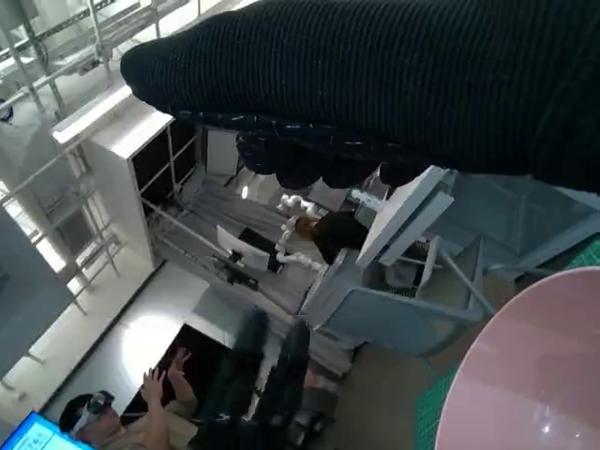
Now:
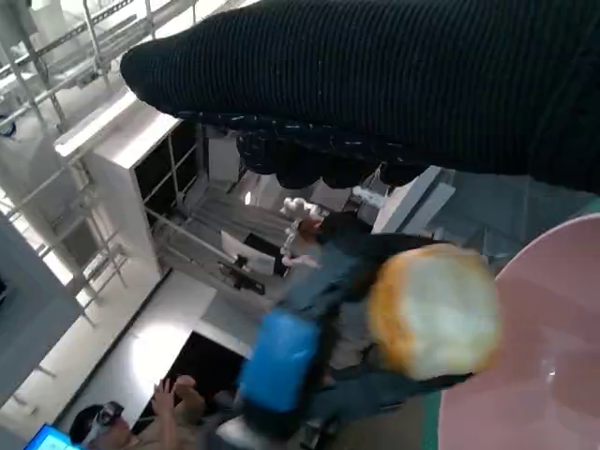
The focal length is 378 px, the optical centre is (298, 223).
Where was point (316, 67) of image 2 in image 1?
moved
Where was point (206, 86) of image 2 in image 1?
on the gripper
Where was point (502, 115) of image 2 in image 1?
on the gripper
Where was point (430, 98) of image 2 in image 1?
on the gripper
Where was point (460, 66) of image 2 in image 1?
on the gripper
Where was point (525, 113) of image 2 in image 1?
on the gripper
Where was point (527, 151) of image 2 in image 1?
on the gripper
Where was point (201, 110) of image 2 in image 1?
on the gripper
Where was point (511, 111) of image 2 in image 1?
on the gripper
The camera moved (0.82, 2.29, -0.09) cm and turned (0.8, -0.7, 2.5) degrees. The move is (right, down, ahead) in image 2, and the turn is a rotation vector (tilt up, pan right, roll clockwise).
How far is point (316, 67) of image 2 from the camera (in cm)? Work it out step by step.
In image 1: it moved, so can't triangulate
Depth ≈ 8.0 cm
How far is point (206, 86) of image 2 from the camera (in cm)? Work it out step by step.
In image 1: it moves with the camera, so can't triangulate
Depth ≈ 8.7 cm
